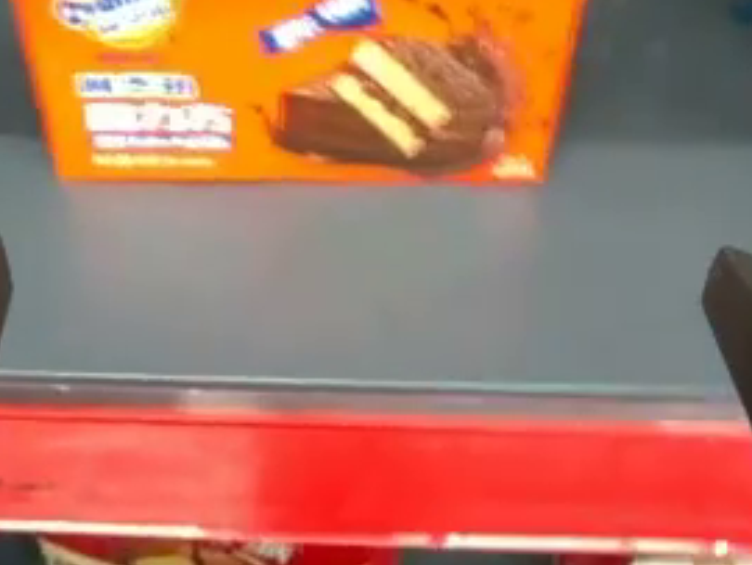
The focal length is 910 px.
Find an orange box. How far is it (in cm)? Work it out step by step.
Location: (299, 20)
Edge pixels: (20, 20), (580, 20)
Size in pixels = 580 − 20 = 560 px
Real size ≈ 17.9 cm
Distance = focal length × real size ÷ size in pixels = 910 × 17.9 ÷ 560 = 29.1 cm
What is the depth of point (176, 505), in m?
0.276
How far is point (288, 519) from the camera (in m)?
0.276
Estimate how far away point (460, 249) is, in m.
0.309
